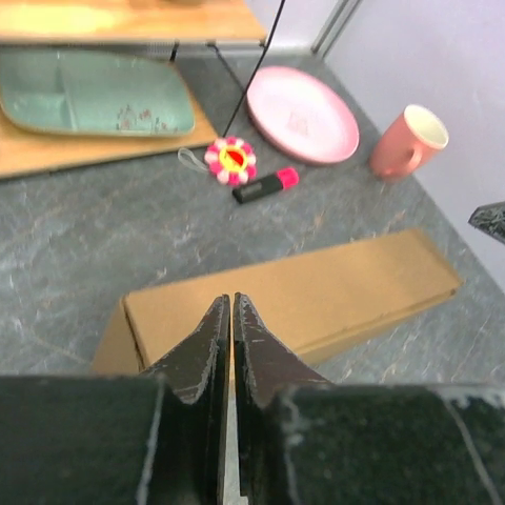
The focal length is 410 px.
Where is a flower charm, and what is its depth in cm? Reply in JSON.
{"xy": [228, 157], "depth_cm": 54.3}
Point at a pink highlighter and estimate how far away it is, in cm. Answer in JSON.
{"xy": [285, 178], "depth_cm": 56.7}
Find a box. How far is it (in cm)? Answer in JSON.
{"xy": [325, 300], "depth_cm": 26.6}
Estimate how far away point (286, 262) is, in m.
0.271
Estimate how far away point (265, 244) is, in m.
0.518
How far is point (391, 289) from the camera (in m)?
0.293
